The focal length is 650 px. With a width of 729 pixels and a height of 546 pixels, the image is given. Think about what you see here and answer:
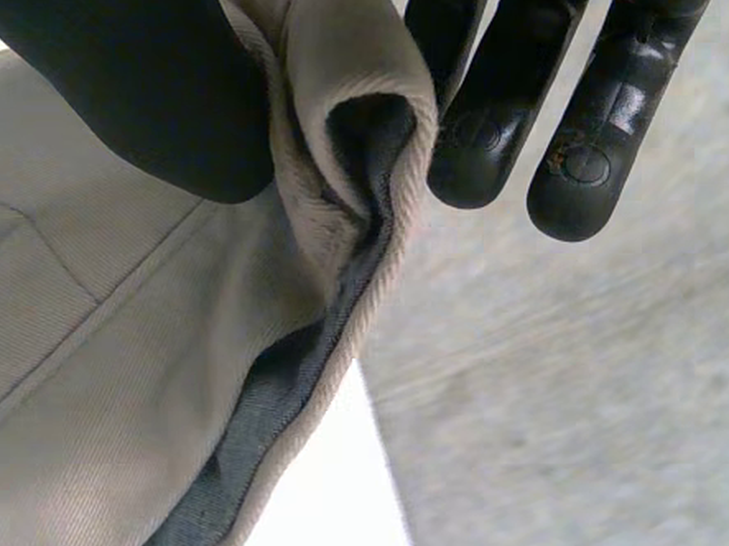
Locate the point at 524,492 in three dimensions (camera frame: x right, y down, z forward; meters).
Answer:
(0.161, 0.220, 0.668)

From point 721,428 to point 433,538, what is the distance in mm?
307

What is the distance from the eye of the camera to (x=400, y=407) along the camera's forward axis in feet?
2.466

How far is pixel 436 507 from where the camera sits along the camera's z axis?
709 mm

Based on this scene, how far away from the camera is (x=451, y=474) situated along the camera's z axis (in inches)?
27.85

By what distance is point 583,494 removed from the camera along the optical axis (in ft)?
2.103

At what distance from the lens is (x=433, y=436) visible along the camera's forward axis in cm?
72.6

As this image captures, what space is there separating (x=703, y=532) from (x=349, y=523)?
31.8 cm

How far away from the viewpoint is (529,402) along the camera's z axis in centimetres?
68.3

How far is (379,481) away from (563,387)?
0.219 m

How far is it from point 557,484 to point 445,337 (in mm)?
190

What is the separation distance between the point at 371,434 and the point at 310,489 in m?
0.150

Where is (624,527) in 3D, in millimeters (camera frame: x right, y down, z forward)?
(243, 236, 618)

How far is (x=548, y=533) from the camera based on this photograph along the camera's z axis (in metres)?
0.650

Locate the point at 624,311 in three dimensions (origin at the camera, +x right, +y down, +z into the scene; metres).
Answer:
(0.263, 0.038, 0.655)

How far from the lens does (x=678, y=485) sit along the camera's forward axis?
1.979 ft

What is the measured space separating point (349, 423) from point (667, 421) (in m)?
0.315

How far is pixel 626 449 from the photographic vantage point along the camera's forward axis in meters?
0.631
